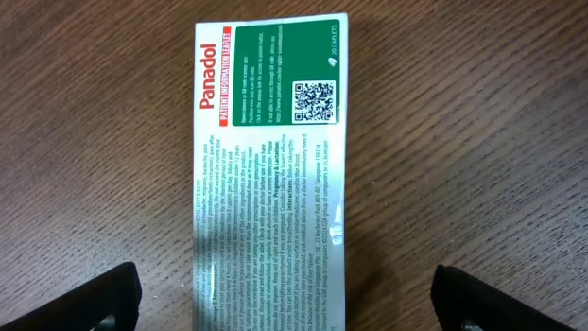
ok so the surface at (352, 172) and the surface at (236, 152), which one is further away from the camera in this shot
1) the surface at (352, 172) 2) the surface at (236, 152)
1) the surface at (352, 172)
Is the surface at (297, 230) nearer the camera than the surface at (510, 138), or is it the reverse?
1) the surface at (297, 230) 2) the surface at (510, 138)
1) the surface at (297, 230)
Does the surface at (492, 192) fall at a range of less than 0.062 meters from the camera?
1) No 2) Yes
1) No
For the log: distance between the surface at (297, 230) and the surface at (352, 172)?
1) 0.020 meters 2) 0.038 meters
2) 0.038 meters
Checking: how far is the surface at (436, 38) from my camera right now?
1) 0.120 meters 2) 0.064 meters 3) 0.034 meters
1) 0.120 meters
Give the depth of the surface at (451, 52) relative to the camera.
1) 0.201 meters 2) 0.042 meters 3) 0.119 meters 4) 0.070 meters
3) 0.119 meters
